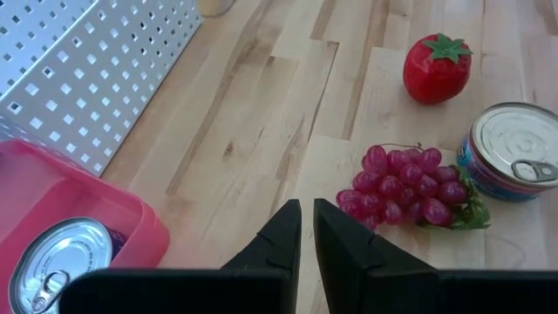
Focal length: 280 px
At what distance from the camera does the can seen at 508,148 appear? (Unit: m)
Approximately 0.242 m
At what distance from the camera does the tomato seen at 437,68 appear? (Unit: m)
Approximately 0.276 m
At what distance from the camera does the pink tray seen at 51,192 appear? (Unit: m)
Approximately 0.311 m
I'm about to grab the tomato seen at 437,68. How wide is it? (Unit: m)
Approximately 0.063 m
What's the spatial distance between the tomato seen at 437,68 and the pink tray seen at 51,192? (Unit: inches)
Approximately 16.9 in
